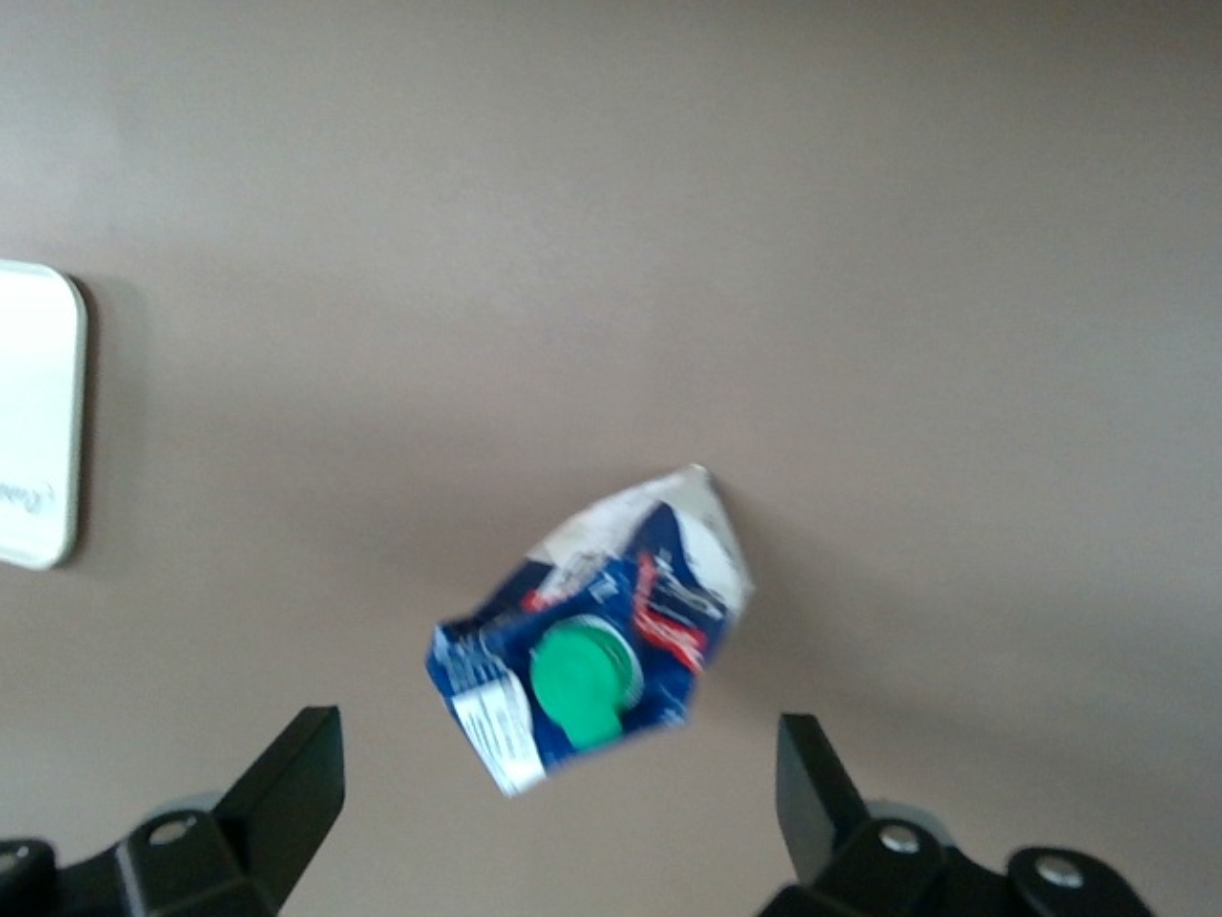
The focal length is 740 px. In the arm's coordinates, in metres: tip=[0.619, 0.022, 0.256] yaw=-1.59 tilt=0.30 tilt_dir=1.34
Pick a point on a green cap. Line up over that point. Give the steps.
Green cap: at (583, 667)
Where the gripper would land: (655, 626)
Gap right in the picture ≈ -0.017 m
Gap up in the picture ≈ -0.006 m
Picture right, in the arm's axes = (cos(yaw), sin(yaw)) = (cos(-1.59), sin(-1.59)) = (-0.019, -1.000)
Picture up, in the arm's axes = (-sin(yaw), cos(yaw)) = (1.000, -0.019)
Move = gap right · picture right + gap up · picture up = -0.017 · (-0.019, -1.000) + (-0.006) · (1.000, -0.019) = (-0.006, 0.017) m
Target = tip + move = (0.619, 0.022) + (-0.006, 0.017) = (0.613, 0.039) m
Length of the move = √((-0.006)² + 0.017²) = 0.018 m
Already lined up (within 0.02 m)? 0.018 < 0.02, so yes
